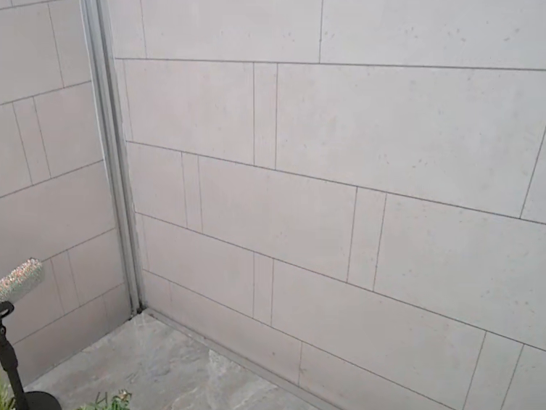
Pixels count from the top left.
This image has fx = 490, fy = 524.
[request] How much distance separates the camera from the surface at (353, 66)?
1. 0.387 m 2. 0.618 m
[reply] 2
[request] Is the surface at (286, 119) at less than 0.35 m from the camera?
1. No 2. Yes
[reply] 1
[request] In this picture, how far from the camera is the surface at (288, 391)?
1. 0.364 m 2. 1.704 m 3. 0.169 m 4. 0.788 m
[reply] 4
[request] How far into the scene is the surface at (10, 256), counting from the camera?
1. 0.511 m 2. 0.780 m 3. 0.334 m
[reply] 2
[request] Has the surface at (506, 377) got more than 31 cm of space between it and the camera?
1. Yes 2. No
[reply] 1
